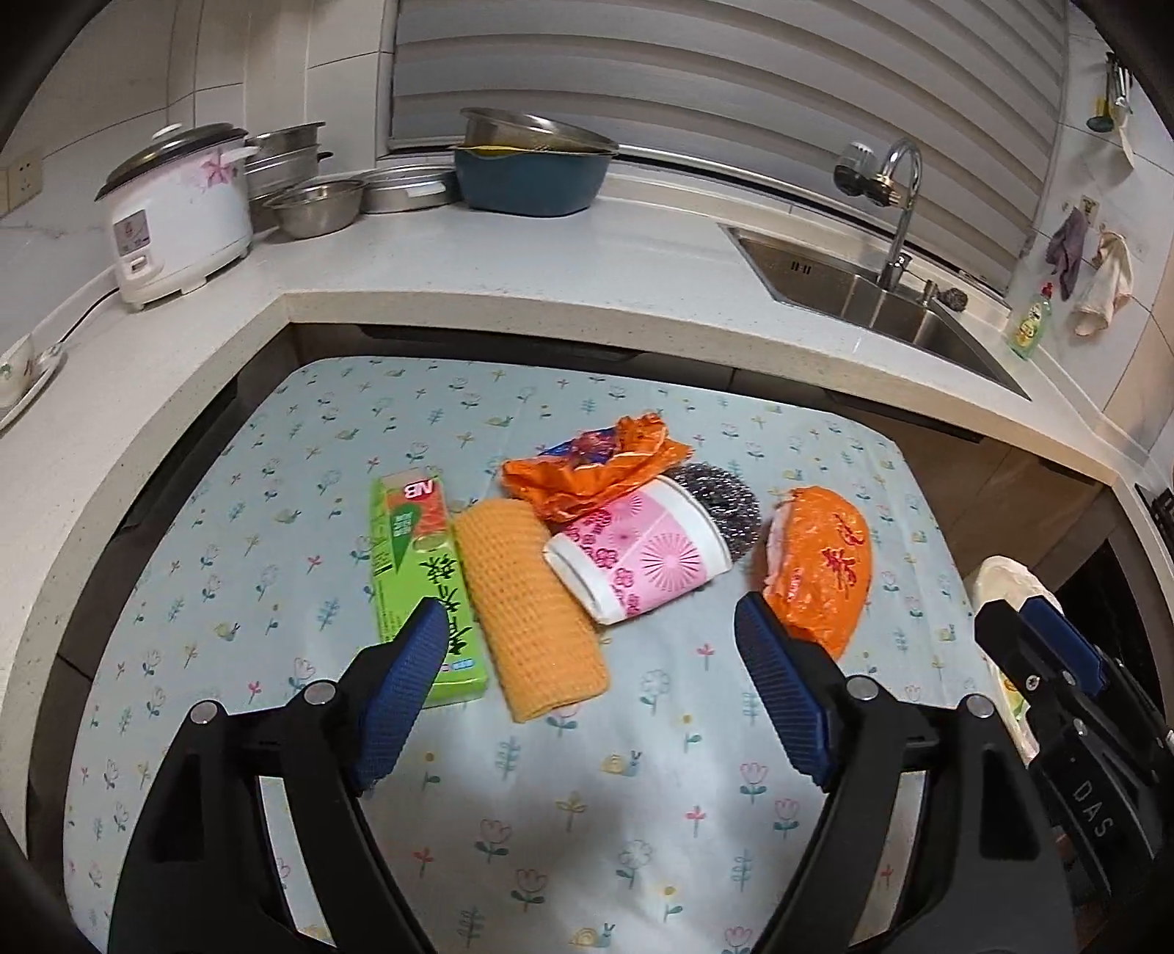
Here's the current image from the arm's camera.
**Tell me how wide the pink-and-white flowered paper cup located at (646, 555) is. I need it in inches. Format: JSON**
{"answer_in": 3.6}

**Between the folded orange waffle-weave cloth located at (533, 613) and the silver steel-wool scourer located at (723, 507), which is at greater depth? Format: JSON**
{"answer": "silver steel-wool scourer"}

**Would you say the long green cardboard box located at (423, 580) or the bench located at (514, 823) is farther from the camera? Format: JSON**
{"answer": "long green cardboard box"}

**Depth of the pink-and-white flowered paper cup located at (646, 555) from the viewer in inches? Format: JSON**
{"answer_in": 9.8}

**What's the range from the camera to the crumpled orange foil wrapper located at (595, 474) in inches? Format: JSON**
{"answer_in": 10.9}

